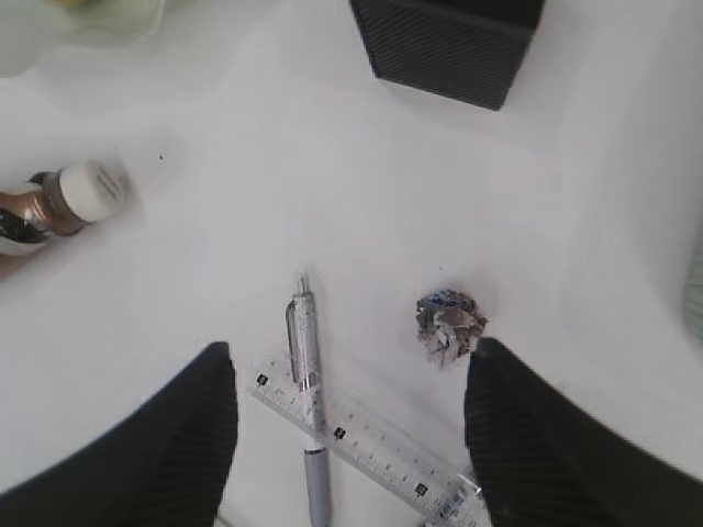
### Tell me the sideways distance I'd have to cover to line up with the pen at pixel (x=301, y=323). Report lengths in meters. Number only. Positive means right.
-0.023

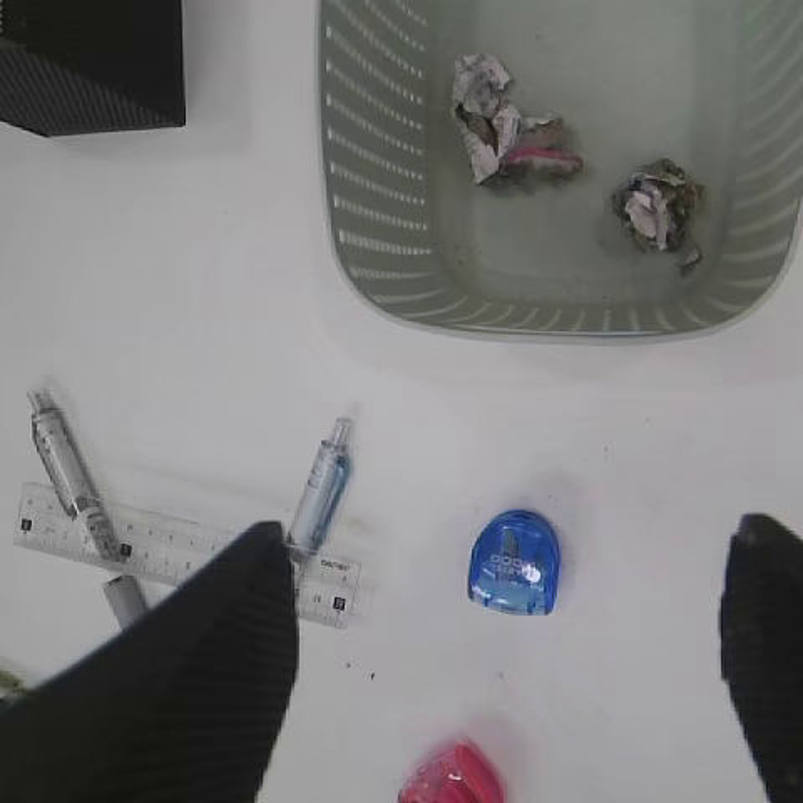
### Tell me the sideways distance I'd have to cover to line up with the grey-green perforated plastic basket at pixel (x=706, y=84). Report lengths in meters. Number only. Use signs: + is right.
0.087

